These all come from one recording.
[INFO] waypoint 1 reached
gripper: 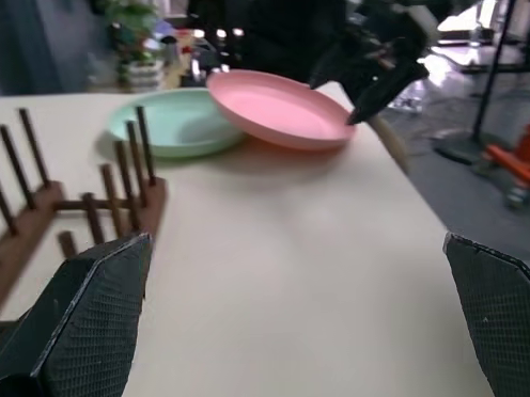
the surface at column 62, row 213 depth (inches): 15
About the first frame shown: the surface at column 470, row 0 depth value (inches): 15
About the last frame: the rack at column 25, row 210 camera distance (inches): 14
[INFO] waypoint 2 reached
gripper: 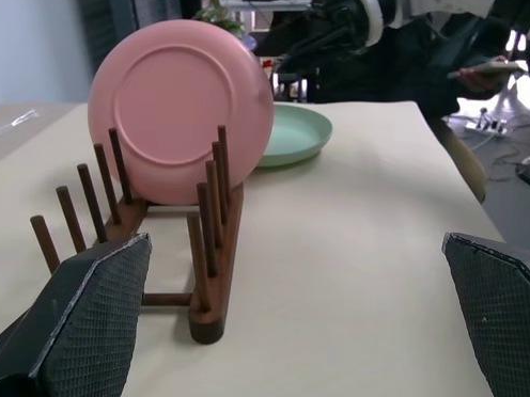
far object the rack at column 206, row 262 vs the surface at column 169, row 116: surface at column 169, row 116
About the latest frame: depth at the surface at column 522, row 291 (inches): 3
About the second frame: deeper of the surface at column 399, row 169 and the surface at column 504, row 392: surface at column 399, row 169
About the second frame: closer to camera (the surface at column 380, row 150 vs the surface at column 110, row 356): surface at column 110, row 356
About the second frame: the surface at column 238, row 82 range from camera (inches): 16
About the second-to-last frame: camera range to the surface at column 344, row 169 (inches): 18
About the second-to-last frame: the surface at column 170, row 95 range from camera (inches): 25
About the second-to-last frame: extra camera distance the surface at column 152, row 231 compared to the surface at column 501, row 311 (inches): 11
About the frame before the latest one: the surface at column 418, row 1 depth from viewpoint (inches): 14
